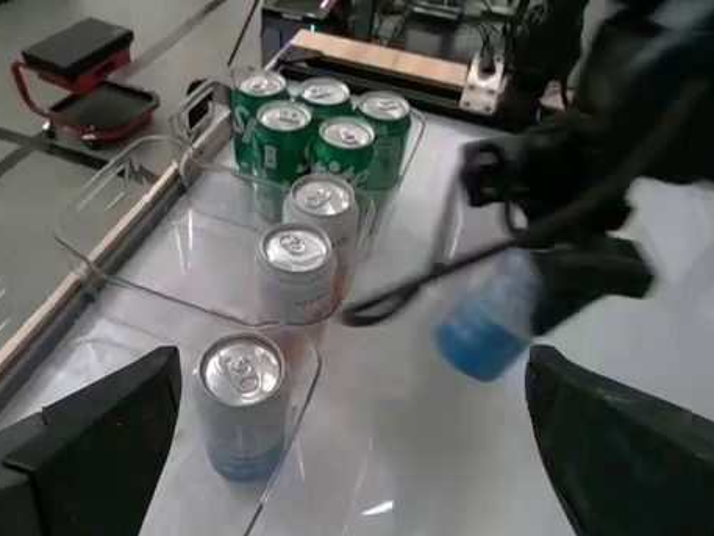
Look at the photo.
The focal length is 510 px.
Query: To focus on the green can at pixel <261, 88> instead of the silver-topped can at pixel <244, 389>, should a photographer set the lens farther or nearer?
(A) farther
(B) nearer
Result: (A)
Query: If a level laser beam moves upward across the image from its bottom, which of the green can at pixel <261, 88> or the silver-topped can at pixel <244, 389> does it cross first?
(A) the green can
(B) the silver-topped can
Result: (B)
